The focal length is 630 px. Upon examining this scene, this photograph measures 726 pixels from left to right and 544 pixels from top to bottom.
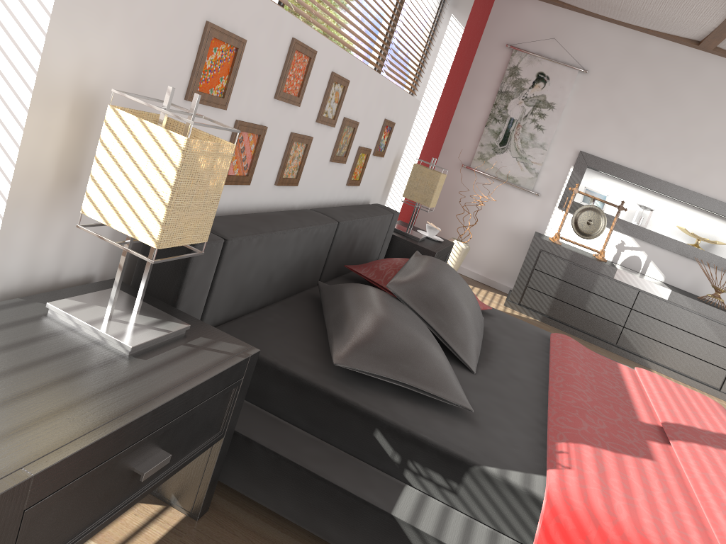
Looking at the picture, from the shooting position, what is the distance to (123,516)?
1.40 m

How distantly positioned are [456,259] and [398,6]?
2148mm

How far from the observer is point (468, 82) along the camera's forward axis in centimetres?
544

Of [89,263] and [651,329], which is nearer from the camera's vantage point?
[89,263]

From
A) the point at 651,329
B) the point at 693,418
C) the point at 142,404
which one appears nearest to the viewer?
the point at 142,404

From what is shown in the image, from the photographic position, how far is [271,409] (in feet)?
5.50

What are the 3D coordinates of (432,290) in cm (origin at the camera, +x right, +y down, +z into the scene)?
(25, 7, 226)

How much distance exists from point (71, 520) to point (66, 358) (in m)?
0.28

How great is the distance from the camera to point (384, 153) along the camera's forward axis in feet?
11.3

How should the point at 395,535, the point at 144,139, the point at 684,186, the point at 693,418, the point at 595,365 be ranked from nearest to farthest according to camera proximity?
1. the point at 144,139
2. the point at 395,535
3. the point at 693,418
4. the point at 595,365
5. the point at 684,186

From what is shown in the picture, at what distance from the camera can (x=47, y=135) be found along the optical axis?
1.20 meters

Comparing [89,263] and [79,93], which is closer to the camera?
[79,93]

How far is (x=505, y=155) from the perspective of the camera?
5.42 m

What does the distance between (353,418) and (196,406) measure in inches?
20.1

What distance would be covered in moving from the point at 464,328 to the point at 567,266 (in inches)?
114

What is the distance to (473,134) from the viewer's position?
5.49 metres

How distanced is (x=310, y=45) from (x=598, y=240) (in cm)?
389

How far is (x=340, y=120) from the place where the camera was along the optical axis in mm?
2643

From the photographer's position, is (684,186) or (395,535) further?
(684,186)

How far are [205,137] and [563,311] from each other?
4132mm

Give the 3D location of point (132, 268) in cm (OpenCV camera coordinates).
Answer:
(-60, -1, 165)

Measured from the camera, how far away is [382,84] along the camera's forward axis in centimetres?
299

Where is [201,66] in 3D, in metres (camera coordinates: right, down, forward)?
(-0.40, -0.51, 1.56)
